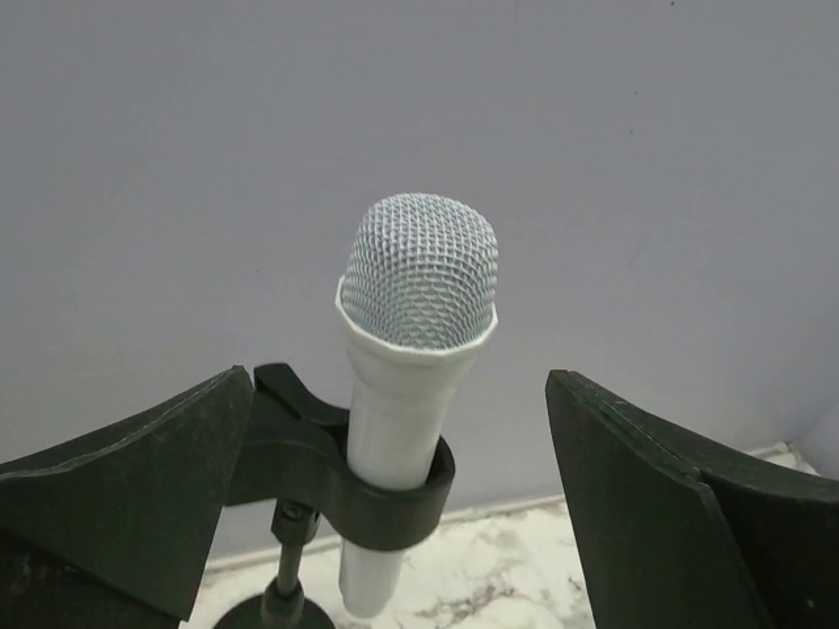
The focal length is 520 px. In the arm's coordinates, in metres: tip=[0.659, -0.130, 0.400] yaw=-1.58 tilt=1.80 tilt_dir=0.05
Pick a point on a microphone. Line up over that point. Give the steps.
Microphone: pixel (414, 300)
Where the gripper would land: (401, 385)
Offset right in the picture: about -0.003 m
Offset up in the picture: about 0.006 m
Picture right, in the arm's axes = (cos(yaw), sin(yaw)) = (cos(-1.58), sin(-1.58)) = (-0.009, -1.000)
Picture up, in the arm's axes = (-sin(yaw), cos(yaw)) = (1.000, -0.009)
Move = offset right * picture right + offset up * picture up = -0.003 * (-0.009, -1.000) + 0.006 * (1.000, -0.009) = (0.006, 0.003) m
Target = tip + move = (0.659, -0.130) + (0.006, 0.003) = (0.665, -0.127) m
Length of the move = sqrt(0.006^2 + 0.003^2) = 0.007 m
Lined up before the move (within 0.02 m)? 0.007 < 0.02, so yes
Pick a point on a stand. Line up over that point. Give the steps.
Stand: pixel (292, 459)
Where the gripper would land: (401, 385)
Offset right in the picture: about -0.029 m
Offset up in the picture: about 0.021 m (measured in the arm's xy plane; from this camera angle, the point appears below the landing spot)
Picture right, in the arm's axes = (cos(yaw), sin(yaw)) = (cos(-1.58), sin(-1.58)) = (-0.009, -1.000)
Picture up, in the arm's axes = (-sin(yaw), cos(yaw)) = (1.000, -0.009)
Move = offset right * picture right + offset up * picture up = -0.029 * (-0.009, -1.000) + 0.021 * (1.000, -0.009) = (0.021, 0.029) m
Target = tip + move = (0.659, -0.130) + (0.021, 0.029) = (0.680, -0.101) m
Length of the move = sqrt(0.021^2 + 0.029^2) = 0.036 m
Lined up before the move (within 0.02 m)? 0.036 >= 0.02, so no
